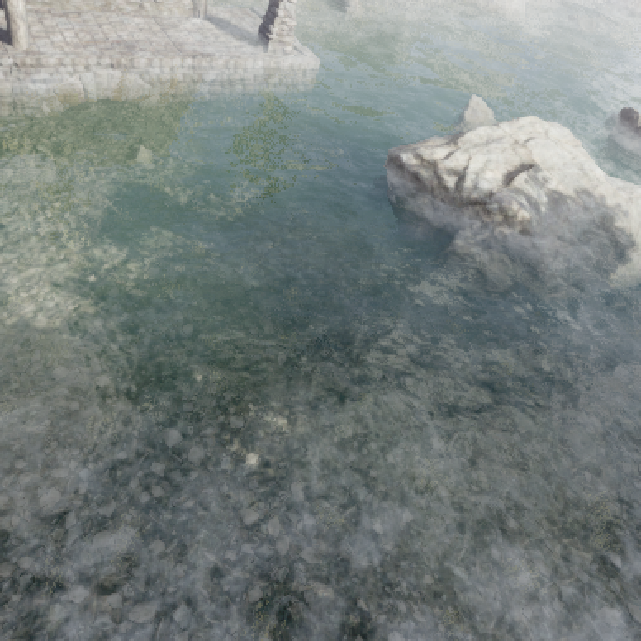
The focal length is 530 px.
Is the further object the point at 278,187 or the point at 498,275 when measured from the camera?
the point at 278,187

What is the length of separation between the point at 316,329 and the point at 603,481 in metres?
4.78

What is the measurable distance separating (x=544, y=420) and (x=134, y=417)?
20.7ft

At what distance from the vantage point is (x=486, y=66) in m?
18.4

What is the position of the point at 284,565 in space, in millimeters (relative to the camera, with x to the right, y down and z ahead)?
(-433, 2762, 6530)

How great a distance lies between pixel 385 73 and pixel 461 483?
43.4ft

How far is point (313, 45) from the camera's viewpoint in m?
16.1

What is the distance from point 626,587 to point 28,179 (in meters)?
11.5

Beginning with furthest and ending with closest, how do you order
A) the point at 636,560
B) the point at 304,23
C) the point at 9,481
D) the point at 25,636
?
the point at 304,23, the point at 636,560, the point at 9,481, the point at 25,636

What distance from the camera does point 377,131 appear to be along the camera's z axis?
1405 centimetres

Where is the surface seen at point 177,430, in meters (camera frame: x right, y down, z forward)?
(-1.95, 1.43, 7.31)

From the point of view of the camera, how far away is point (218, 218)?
10.4 m

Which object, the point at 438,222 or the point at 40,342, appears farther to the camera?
the point at 438,222

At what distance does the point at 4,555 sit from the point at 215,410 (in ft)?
9.46

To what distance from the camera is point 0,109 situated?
1075 cm

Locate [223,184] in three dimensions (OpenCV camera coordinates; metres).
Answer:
(-2.12, -3.00, 11.12)

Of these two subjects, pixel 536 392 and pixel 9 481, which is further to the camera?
pixel 536 392

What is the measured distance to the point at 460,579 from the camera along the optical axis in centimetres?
690

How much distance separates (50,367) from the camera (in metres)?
7.51

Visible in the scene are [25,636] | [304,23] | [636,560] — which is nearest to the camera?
[25,636]

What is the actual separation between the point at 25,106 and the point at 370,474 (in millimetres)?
10540

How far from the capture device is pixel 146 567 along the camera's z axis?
6.21m

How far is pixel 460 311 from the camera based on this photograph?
10.3m
